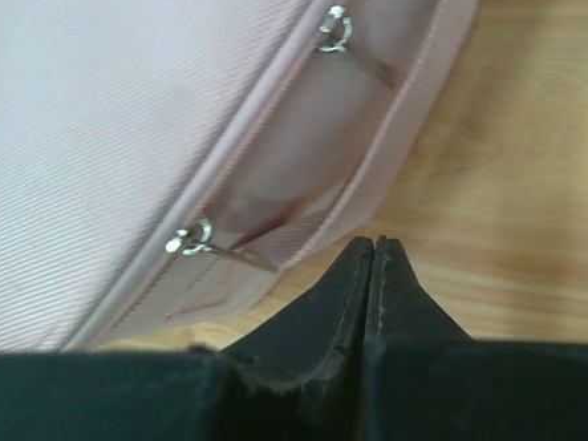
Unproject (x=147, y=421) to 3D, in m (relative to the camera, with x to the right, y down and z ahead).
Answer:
(-0.008, 0.011, 0.034)

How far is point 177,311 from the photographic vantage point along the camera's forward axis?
0.195 m

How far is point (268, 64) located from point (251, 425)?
10.9cm

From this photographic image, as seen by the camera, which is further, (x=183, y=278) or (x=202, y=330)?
(x=202, y=330)

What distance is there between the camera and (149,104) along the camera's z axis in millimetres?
156

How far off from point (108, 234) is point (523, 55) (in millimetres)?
151

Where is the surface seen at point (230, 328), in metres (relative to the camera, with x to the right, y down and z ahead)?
(-0.026, 0.046, 0.254)

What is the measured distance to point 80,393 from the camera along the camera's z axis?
36 mm

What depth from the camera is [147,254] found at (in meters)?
0.158

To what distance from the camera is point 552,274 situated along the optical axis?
191mm

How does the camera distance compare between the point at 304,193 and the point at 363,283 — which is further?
the point at 304,193

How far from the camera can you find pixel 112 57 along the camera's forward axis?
0.164 m

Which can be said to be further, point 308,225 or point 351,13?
point 308,225

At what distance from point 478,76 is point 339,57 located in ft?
0.256

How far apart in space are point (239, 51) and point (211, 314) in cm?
11.1

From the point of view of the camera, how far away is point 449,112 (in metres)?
0.209

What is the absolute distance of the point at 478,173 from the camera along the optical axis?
204mm
